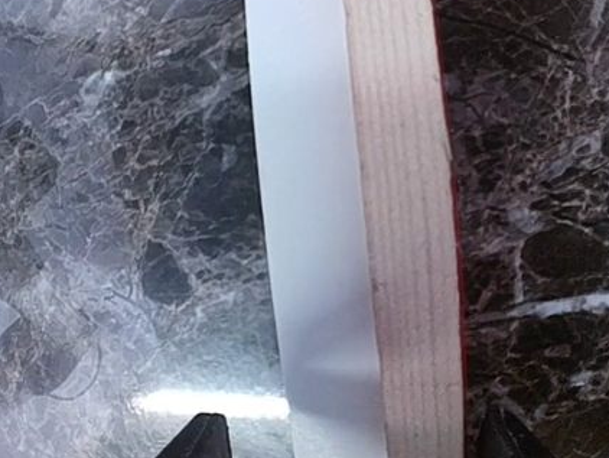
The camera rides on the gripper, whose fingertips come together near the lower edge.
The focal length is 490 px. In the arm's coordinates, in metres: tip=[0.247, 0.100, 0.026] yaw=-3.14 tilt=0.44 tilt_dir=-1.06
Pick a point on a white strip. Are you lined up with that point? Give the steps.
White strip: at (296, 19)
Where the gripper would land: (364, 414)
Offset right in the image ≈ -0.015 m
Offset up in the image ≈ 0.087 m
Image right, in the arm's axes = (cos(yaw), sin(yaw)) = (cos(-3.14), sin(-3.14)) = (-1.000, -0.002)
Image up, in the arm's axes = (-sin(yaw), cos(yaw)) = (0.002, -1.000)
Move = offset right × image right + offset up × image up = -0.015 × (-1.000, -0.002) + 0.087 × (0.002, -1.000) = (0.015, -0.087) m
New position = tip + move = (0.247, 0.100) + (0.015, -0.087) = (0.262, 0.013) m
Distance to move = √(0.015² + (-0.087)²) = 0.088 m
Lined up (within 0.02 m)? 0.088 ≥ 0.02, so no
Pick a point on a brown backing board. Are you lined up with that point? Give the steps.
Brown backing board: at (404, 156)
Where the gripper would land: (364, 414)
Offset right in the image ≈ 0.008 m
Offset up in the image ≈ 0.057 m
Image right, in the arm's axes = (cos(yaw), sin(yaw)) = (cos(-3.14), sin(-3.14)) = (-1.000, -0.002)
Image up, in the arm's axes = (-sin(yaw), cos(yaw)) = (0.002, -1.000)
Move = offset right × image right + offset up × image up = 0.008 × (-1.000, -0.002) + 0.057 × (0.002, -1.000) = (-0.008, -0.057) m
New position = tip + move = (0.247, 0.100) + (-0.008, -0.057) = (0.239, 0.043) m
Distance to move = √((-0.008)² + (-0.057)²) = 0.058 m
Lined up (within 0.02 m)? 0.058 ≥ 0.02, so no
